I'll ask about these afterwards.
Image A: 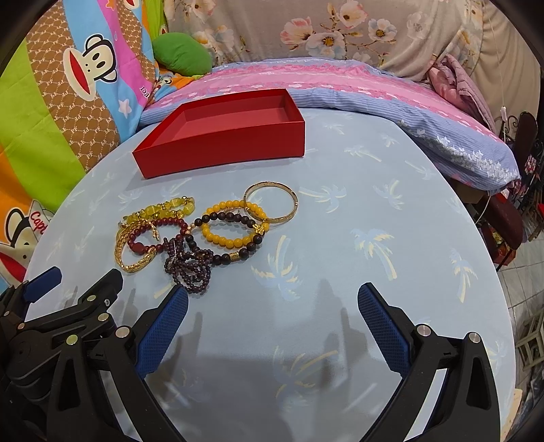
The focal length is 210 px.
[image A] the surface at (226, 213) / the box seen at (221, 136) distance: 10.2 centimetres
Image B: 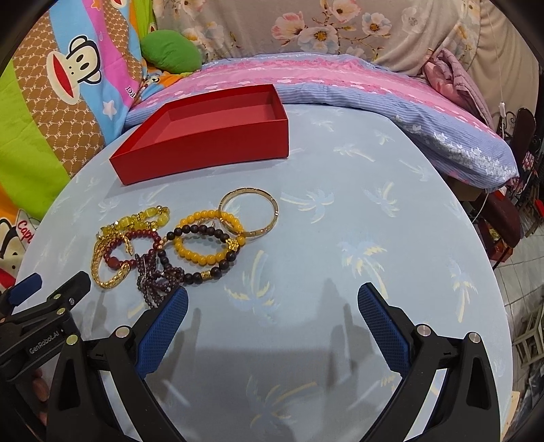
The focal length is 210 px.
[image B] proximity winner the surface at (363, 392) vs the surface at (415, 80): the surface at (363, 392)
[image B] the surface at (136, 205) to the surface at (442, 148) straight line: 61.1 centimetres
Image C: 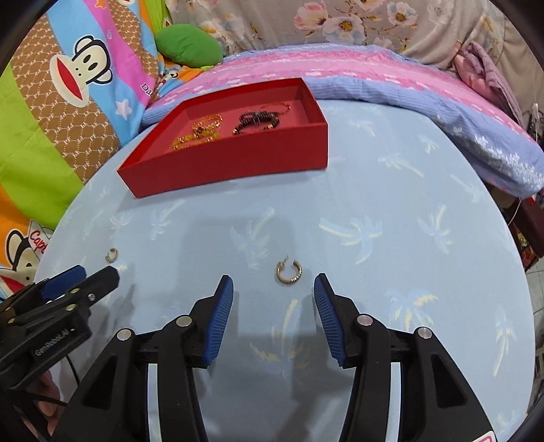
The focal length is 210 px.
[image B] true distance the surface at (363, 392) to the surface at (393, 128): 40.2 centimetres
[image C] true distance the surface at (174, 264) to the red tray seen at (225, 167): 10.6 centimetres
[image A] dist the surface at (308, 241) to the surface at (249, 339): 9.4 centimetres
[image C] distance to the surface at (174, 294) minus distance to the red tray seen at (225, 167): -5.5 centimetres
